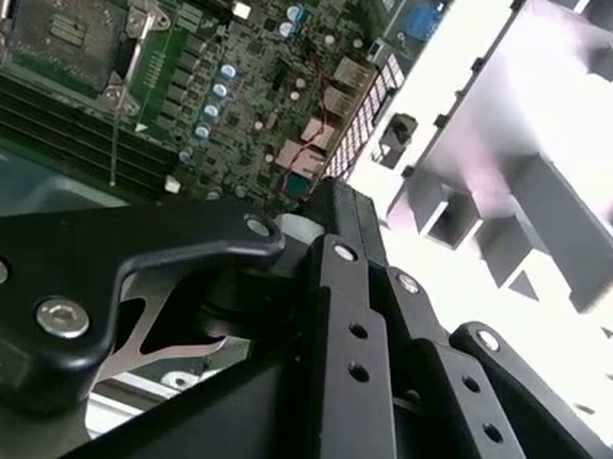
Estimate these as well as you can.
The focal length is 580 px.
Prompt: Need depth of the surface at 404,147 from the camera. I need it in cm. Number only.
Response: 20.1

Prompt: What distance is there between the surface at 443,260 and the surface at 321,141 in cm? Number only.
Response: 15.0

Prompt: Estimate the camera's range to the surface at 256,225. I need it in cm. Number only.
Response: 11.5

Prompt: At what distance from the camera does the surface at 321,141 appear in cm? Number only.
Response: 32.9

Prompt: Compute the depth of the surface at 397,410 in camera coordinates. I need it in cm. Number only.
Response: 9.0

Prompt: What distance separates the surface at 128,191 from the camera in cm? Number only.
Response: 37.4

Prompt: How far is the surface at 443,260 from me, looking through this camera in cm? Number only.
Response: 42.3

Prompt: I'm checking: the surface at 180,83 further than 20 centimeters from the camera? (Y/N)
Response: Y

